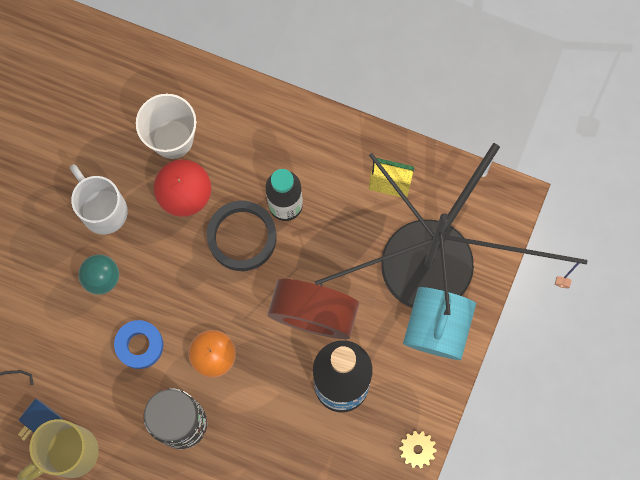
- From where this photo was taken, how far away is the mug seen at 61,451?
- Around 1.88 m.
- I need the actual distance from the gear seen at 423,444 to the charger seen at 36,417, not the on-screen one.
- My estimate is 0.53 m.
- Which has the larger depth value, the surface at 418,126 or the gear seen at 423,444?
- I think the surface at 418,126.
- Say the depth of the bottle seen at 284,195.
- Depth: 1.84 m.
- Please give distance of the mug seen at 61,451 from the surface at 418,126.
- 1.30 m or so.
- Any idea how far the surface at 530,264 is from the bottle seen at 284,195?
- The distance is about 1.13 m.
